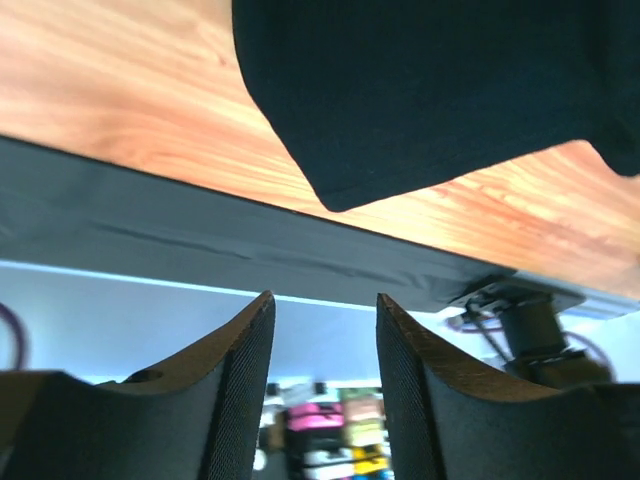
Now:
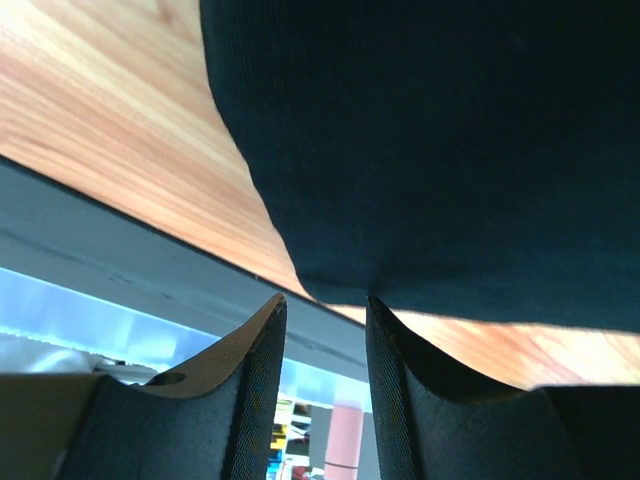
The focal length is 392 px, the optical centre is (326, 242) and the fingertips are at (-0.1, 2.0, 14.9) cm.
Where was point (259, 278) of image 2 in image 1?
[296, 212]
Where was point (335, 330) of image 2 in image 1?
[370, 249]
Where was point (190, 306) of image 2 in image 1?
[257, 264]
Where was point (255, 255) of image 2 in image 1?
[295, 192]
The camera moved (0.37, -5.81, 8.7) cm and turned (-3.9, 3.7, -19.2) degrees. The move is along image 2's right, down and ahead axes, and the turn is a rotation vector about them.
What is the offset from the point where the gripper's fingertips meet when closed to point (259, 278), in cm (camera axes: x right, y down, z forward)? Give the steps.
In image 1: (296, 212)
Lens distortion: small
Corrected for the turn = (296, 212) rotated by (3.9, -3.7, 19.2) degrees = (287, 173)
Shift in y = 173 - 278 = -105 px
Pixels from centre = 173 - 242 = -69 px
Depth = (focal length * move down - pixels from centre * move ahead) / shift = (392 * (-5.81) - (-69) * 8.7) / (-105) = (-2277.52 - (-600.3)) / (-105) = -1677.22 / (-105) = 16.0 cm
Right of the camera = (x - centre x) * depth / focal length = (259 - 326) * 16.0 / 392 = -2.7 cm
Down from the camera = (y - centre y) * depth / focal length = (278 - 242) * 16.0 / 392 = 1.5 cm
Offset = (right, down, depth) - fingertips = (-2.7, 1.5, 16.0) - (-0.1, 2.0, 14.9) = (-2.6, -0.5, 1.1) cm
Between the fingers? maybe
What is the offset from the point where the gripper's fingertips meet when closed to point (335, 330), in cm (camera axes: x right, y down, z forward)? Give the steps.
In image 1: (370, 249)
Lens distortion: small
Corrected for the turn = (370, 249) rotated by (3.9, -3.7, 19.2) degrees = (345, 233)
Shift in y = 233 - 330 = -97 px
Pixels from centre = 233 - 242 = -9 px
Depth = (focal length * move down - pixels from centre * move ahead) / shift = (392 * (-5.81) - (-9) * 8.7) / (-97) = (-2277.52 - (-78.3)) / (-97) = -2199.22 / (-97) = 22.7 cm
Right of the camera = (x - centre x) * depth / focal length = (335 - 326) * 22.7 / 392 = 0.5 cm
Down from the camera = (y - centre y) * depth / focal length = (330 - 242) * 22.7 / 392 = 5.1 cm
Offset = (right, down, depth) - fingertips = (0.5, 5.1, 22.7) - (-0.1, 2.0, 14.9) = (0.6, 3.1, 7.8) cm
Between the fingers? no
